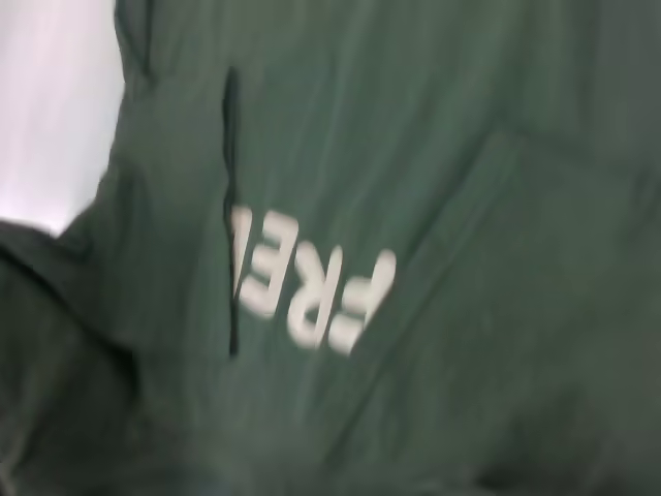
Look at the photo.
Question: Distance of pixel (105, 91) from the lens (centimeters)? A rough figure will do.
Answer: From the lens, pixel (105, 91) is about 53cm away.

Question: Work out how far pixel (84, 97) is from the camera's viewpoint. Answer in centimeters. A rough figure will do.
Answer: The camera sees pixel (84, 97) at a depth of 55cm.

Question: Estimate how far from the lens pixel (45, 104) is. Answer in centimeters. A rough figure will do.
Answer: Along the camera's viewing axis, pixel (45, 104) is 60cm out.

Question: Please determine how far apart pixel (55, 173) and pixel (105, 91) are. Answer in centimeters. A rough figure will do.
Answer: The 3D distance between pixel (55, 173) and pixel (105, 91) comes to 9cm.

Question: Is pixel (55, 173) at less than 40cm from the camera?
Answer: nope

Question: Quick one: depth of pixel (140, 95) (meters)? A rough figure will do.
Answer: The depth of pixel (140, 95) is 0.47m.

